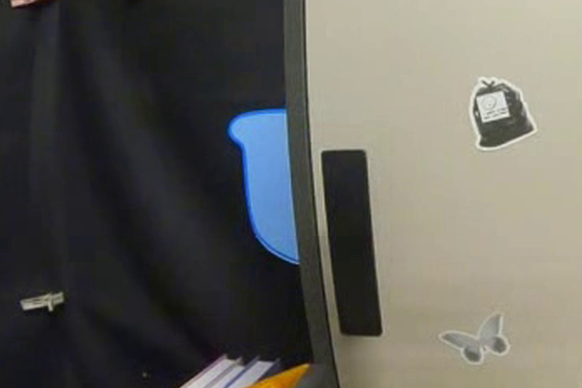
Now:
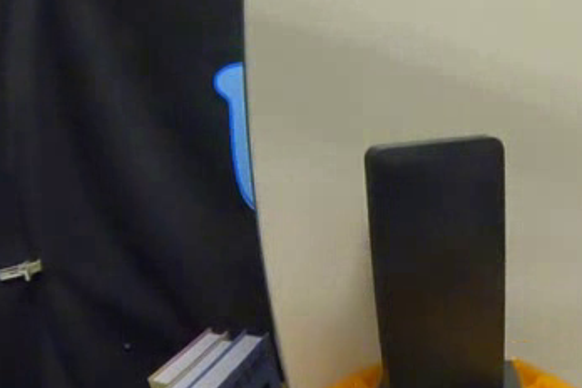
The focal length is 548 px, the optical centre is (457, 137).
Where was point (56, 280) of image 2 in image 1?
[77, 311]
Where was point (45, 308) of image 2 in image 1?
[67, 337]
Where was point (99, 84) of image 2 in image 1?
[120, 129]
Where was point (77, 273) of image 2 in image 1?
[98, 305]
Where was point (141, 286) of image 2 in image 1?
[158, 318]
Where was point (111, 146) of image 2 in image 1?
[131, 186]
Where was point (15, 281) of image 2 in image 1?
[38, 311]
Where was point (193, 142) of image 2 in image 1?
[207, 187]
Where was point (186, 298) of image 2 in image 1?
[201, 330]
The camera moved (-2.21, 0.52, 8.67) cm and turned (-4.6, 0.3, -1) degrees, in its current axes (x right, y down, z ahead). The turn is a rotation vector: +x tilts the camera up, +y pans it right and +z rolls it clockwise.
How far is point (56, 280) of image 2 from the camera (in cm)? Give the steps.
Match in image 1: (77, 311)
Lens distortion: too large to triangulate
Depth ≈ 78.3 cm
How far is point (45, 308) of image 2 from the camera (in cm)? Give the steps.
Match in image 1: (67, 337)
Lens distortion: too large to triangulate
Depth ≈ 77.1 cm
